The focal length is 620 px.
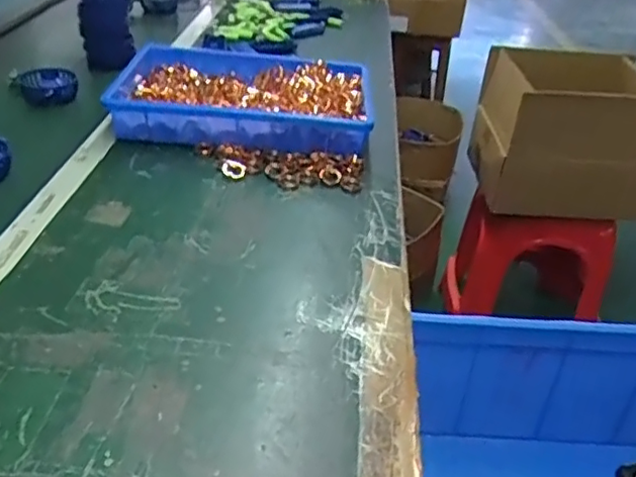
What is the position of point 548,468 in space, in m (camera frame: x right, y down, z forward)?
(0.353, 0.353, 0.958)

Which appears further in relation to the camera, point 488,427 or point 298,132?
point 488,427

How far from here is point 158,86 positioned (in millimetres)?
958

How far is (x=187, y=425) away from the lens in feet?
1.588

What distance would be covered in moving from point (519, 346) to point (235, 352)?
0.464 metres

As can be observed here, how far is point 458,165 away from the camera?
2422 mm

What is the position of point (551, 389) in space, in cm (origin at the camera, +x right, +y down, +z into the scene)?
(33.7, 21.8, 90.3)

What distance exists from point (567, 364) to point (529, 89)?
21.34 inches

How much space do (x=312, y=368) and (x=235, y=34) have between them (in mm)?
897

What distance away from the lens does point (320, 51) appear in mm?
1275

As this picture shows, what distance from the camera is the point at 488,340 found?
85.3 cm

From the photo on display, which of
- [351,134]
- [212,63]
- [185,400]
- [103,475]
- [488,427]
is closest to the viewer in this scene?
[103,475]

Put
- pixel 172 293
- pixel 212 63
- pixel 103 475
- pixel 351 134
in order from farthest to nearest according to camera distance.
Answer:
1. pixel 212 63
2. pixel 351 134
3. pixel 172 293
4. pixel 103 475

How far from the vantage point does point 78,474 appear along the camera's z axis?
440 millimetres

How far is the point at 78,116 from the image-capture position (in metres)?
1.106

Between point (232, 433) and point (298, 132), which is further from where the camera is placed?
point (298, 132)

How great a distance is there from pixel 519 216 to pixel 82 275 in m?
0.979

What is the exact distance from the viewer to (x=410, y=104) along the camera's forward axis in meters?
2.178

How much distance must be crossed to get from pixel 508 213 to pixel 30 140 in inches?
37.40

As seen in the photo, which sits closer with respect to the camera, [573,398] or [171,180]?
[171,180]

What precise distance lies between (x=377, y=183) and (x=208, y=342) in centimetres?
35.1

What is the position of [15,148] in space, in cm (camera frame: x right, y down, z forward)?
(-53.9, -16.1, 111.3)

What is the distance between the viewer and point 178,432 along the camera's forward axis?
0.478 metres
